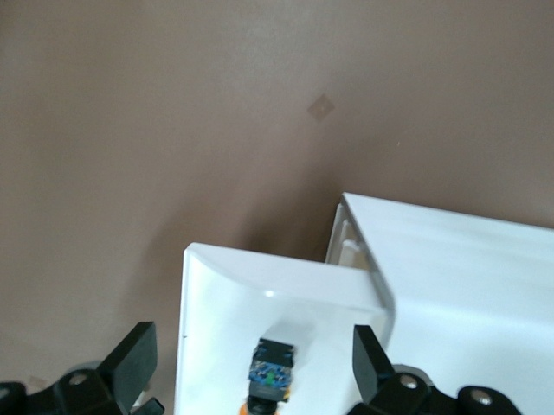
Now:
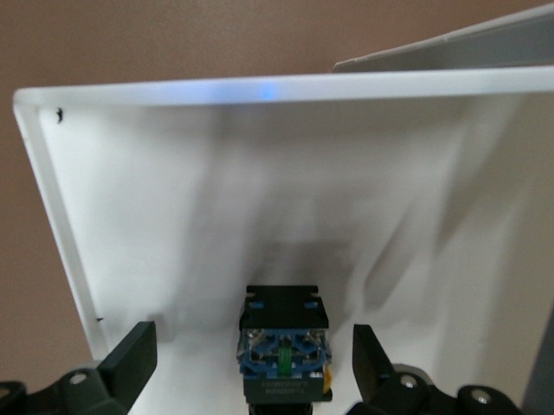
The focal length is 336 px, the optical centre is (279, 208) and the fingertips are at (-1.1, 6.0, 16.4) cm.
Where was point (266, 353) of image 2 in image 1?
[262, 372]
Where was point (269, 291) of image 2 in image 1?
[270, 344]
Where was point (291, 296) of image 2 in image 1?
[279, 349]
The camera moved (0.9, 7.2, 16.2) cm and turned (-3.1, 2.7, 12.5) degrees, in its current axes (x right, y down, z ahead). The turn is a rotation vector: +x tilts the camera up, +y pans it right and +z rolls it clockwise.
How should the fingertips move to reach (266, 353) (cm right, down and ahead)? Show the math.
In image 1: (262, 372)
Lens distortion: small, but the point shifts too little to triangulate reliably
Depth ≈ 12.8 cm
Right of the camera = (x - centre x) * depth / focal length = (266 - 279) * 12.8 / 336 = -0.5 cm
Down from the camera = (y - centre y) * depth / focal length = (353 - 208) * 12.8 / 336 = 5.5 cm
Offset = (right, down, depth) - fingertips = (-0.5, 5.5, 12.8) - (-1.1, 6.0, 16.4) = (0.6, -0.5, -3.6) cm
Would closing now pinch that exact spot? maybe
